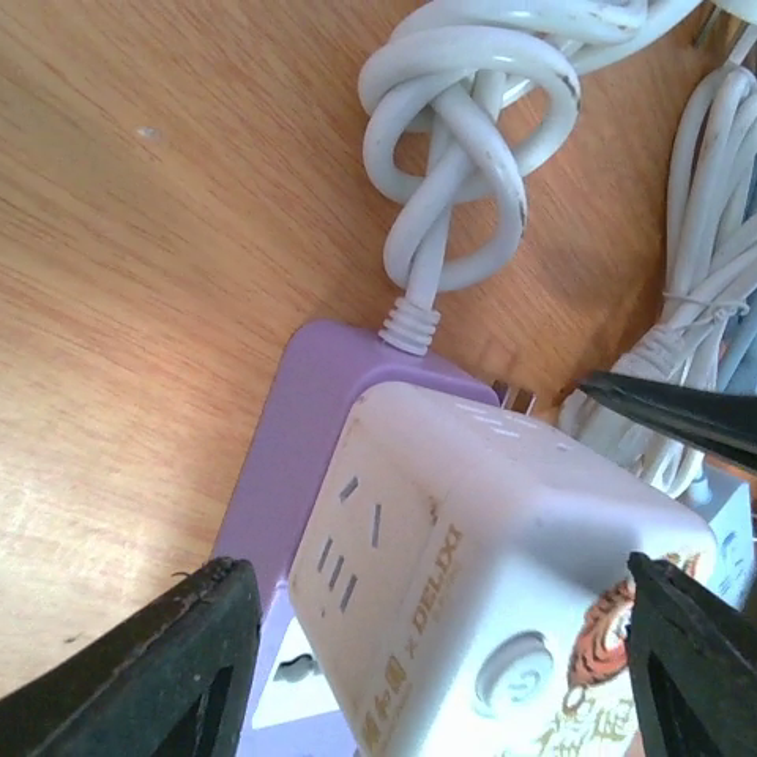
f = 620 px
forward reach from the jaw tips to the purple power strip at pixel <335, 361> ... 5.1 cm.
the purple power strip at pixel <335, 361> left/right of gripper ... Left.
